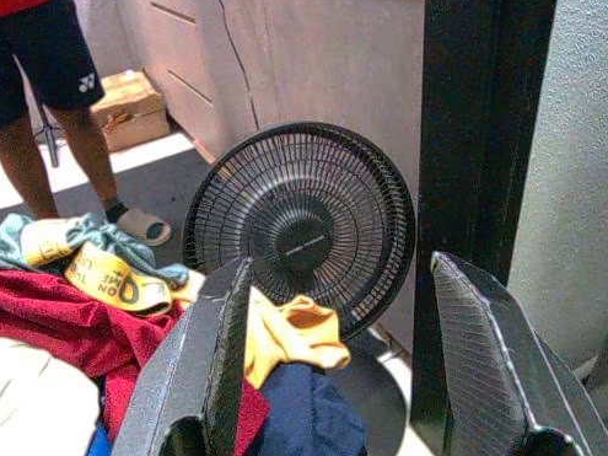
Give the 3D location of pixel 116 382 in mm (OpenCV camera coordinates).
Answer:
(-125, 104, 337)

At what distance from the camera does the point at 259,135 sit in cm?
69.3

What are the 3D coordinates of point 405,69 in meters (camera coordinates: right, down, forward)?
(0.141, -0.219, 0.703)

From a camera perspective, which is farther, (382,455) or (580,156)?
(382,455)

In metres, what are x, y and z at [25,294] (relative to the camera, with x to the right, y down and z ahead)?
(-0.199, 0.047, 0.354)

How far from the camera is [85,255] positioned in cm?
37.3

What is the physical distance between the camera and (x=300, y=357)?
1.487 feet

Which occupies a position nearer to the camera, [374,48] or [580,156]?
[580,156]

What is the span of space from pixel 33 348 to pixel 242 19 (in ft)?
3.114

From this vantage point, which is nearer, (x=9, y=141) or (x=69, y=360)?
(x=69, y=360)

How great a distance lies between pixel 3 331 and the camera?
350 mm

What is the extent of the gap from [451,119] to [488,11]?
12.7 cm

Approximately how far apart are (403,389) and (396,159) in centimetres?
49.9

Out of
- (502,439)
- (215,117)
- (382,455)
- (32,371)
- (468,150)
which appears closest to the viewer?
(502,439)

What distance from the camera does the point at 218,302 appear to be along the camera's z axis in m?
0.087

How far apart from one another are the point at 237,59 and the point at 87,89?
1.379 feet

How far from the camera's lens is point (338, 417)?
42.4cm

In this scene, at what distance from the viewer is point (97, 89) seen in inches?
52.61

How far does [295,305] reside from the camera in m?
0.495

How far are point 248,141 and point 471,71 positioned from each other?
0.980 ft

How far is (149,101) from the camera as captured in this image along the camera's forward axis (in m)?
2.006

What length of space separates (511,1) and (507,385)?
0.476 m

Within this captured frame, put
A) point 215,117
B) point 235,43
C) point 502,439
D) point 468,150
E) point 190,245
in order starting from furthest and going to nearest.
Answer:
point 215,117 → point 235,43 → point 190,245 → point 468,150 → point 502,439
